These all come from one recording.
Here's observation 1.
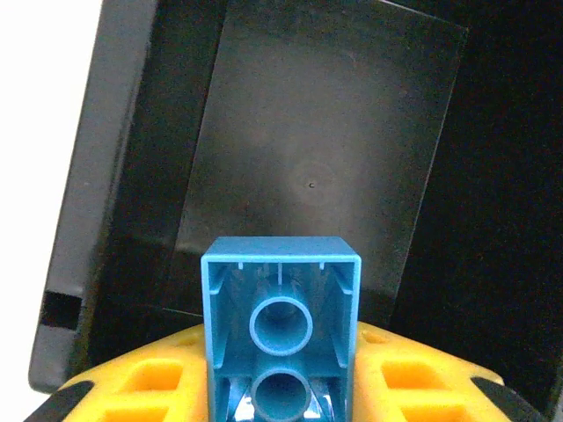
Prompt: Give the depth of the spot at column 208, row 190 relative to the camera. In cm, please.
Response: ~13.9 centimetres

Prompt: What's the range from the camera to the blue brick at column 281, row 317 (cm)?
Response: ~8.7 centimetres

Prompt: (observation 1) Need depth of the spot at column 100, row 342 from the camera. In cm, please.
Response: ~7.5 centimetres

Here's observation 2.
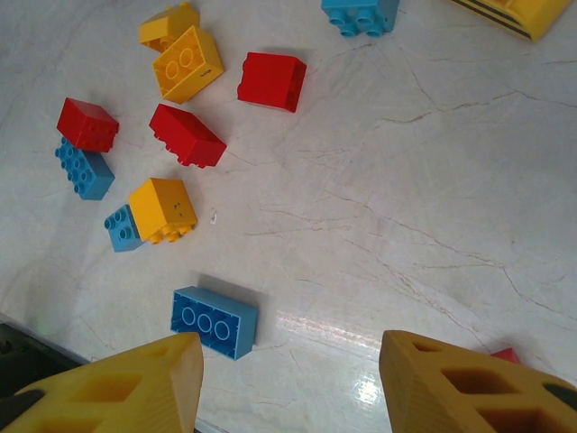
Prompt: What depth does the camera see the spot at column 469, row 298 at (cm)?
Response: ~18.4 centimetres

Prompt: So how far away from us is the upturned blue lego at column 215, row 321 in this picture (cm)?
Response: ~24.8 centimetres

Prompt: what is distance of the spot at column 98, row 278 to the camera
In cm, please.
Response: ~35.2 centimetres

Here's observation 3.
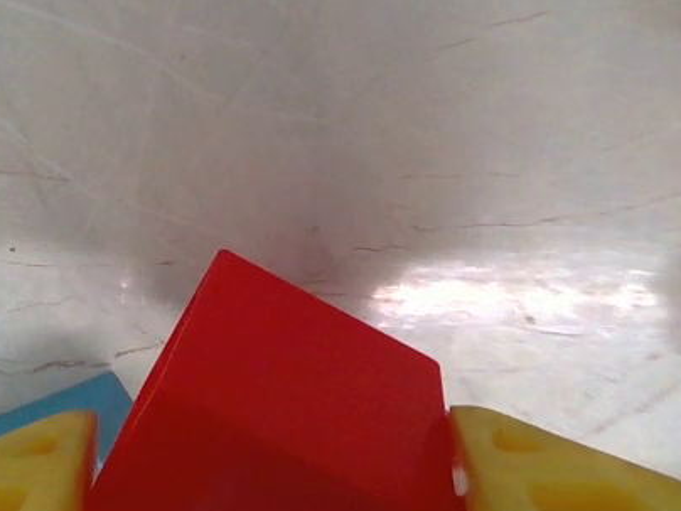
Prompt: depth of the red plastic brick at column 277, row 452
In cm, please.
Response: ~7.4 centimetres

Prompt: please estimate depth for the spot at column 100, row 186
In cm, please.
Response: ~11.1 centimetres

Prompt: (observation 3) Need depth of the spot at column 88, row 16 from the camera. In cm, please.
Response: ~9.8 centimetres

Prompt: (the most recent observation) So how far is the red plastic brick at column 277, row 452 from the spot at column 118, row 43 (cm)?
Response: ~6.7 centimetres

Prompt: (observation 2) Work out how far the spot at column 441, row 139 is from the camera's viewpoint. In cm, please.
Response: ~18.9 centimetres

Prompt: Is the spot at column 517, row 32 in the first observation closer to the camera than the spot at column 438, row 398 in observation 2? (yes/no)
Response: No

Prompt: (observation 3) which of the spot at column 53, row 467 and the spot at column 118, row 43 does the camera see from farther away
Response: The spot at column 118, row 43

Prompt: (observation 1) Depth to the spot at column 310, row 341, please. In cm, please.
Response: ~8.7 centimetres

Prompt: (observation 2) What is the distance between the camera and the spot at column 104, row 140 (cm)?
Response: ~32.6 centimetres

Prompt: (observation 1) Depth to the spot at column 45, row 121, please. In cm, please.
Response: ~13.1 centimetres

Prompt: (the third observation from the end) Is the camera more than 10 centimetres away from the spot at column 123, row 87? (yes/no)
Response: No

